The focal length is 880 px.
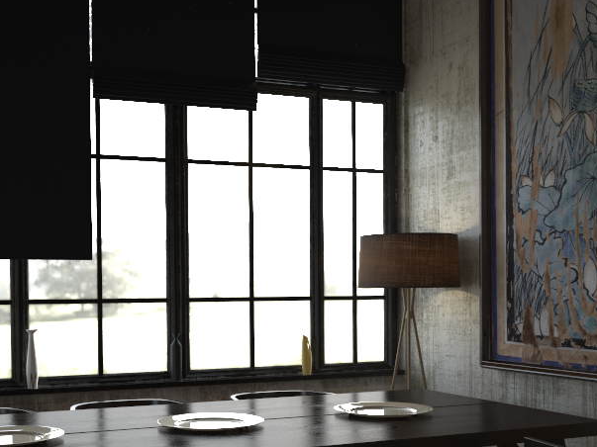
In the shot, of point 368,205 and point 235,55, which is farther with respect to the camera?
point 368,205

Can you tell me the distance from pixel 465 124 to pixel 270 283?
1.88 metres

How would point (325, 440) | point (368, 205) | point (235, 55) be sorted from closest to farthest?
point (325, 440)
point (235, 55)
point (368, 205)

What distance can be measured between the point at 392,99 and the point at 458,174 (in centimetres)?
103

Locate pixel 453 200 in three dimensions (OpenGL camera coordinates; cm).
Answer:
(117, 17, -676)

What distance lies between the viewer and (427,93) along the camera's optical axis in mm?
7130

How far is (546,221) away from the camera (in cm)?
577

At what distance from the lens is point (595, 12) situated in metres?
5.48

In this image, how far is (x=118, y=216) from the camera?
20.8 feet

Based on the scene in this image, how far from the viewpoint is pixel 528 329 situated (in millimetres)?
5863

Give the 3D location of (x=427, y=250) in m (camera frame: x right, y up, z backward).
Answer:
(0.90, -0.19, -6.19)

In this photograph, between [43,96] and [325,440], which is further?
[43,96]

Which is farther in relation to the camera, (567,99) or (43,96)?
(43,96)

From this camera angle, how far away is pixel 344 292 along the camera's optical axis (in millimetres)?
7110

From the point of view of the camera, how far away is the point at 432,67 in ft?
23.2

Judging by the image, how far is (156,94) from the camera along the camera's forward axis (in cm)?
640

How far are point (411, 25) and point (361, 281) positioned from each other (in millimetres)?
2285

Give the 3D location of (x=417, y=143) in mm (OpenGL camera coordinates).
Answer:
(952, 633, -7226)

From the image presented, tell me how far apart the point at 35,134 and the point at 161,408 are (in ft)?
7.51

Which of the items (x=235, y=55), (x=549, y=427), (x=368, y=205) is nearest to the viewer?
(x=549, y=427)

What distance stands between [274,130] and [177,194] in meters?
0.97

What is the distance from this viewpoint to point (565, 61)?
5680mm

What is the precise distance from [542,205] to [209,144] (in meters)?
2.46
